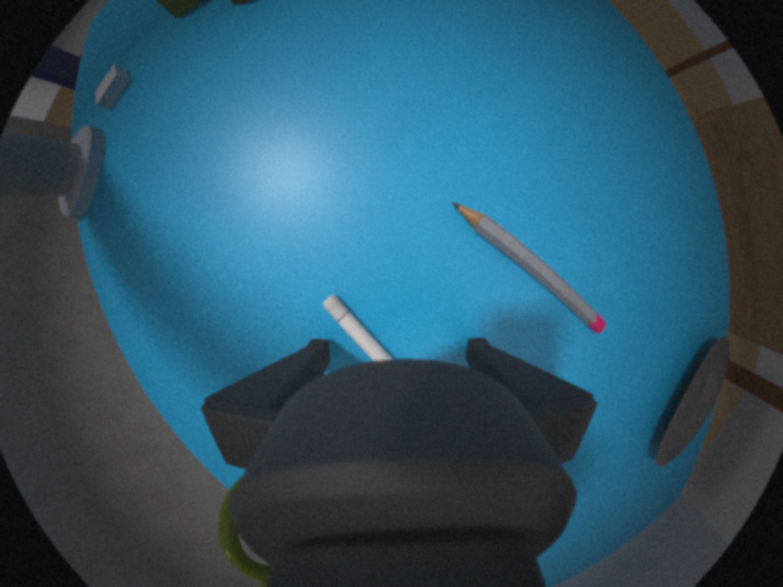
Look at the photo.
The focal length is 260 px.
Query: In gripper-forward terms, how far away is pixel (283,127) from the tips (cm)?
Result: Approximately 0.8 cm.
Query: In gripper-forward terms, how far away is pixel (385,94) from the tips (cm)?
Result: Approximately 0.8 cm.
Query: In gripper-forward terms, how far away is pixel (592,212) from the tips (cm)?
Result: Approximately 0.6 cm.
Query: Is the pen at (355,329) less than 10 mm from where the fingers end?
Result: nope
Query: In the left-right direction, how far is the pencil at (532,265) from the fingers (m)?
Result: 0.063 m to the right, approximately.
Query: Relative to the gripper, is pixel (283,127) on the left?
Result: yep
